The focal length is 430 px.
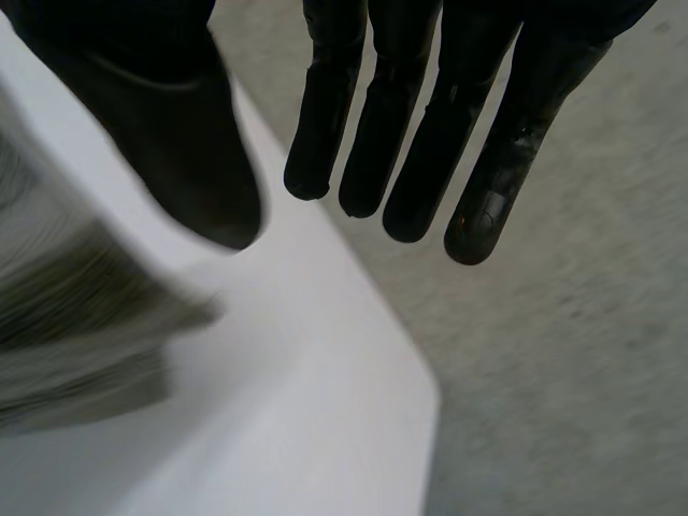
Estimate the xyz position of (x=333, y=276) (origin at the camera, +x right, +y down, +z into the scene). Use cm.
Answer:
(-0.8, 2.7, 50.9)

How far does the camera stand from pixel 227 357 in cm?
28.8

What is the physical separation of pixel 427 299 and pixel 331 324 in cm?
20.7

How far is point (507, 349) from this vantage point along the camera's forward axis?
579 mm

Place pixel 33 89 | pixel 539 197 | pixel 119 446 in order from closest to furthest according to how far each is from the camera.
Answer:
pixel 119 446
pixel 33 89
pixel 539 197

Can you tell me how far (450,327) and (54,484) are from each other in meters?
0.505

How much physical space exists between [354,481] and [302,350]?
0.362ft

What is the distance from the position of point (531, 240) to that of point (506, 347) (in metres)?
0.152

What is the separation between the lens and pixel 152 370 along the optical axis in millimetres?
236

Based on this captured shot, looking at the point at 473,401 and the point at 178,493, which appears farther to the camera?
the point at 473,401

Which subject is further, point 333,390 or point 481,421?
point 481,421

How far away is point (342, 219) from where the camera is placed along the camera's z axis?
61.0 cm

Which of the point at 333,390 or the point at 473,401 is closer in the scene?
the point at 333,390

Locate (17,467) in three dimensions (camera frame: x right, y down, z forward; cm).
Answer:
(-12.6, 8.3, 16.4)

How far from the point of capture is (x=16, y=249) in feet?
0.684

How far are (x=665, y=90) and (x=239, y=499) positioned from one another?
22.66 inches

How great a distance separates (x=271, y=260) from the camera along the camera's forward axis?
40.9cm

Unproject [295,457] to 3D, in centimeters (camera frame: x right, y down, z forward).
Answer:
(-3.1, 14.0, 29.0)

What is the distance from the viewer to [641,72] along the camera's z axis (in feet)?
1.541

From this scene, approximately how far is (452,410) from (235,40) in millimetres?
621

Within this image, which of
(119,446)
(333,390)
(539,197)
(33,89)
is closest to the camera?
(119,446)

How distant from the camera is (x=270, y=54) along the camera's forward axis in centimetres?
59.0

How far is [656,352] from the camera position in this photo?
52.7cm
